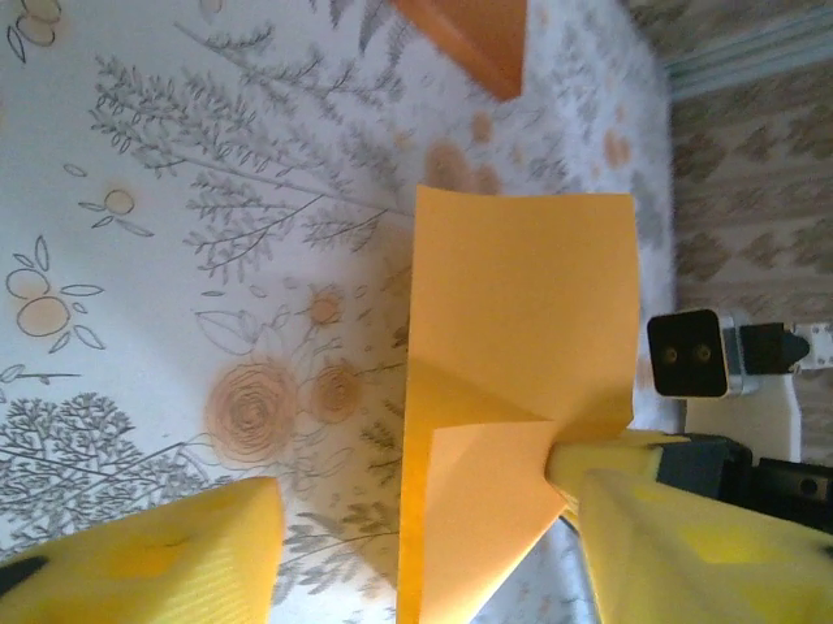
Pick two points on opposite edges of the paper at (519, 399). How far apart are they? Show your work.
Real size ≈ 14.8 cm
Endpoints: (511, 571), (530, 196)
Size in the image = sqrt((530 - 511)^2 + (571 - 196)^2) = 375 px
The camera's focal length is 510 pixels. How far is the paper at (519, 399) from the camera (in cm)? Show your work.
Depth = focal length * real size / size in the image = 510 * 14.8 / 375 = 20.1 cm
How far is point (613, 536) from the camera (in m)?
0.08
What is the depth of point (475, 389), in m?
0.20
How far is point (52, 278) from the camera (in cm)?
14.9
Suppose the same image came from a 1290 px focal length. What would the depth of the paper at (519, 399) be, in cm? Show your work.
Depth = focal length * real size / size in the image = 1290 * 14.8 / 375 = 50.9 cm
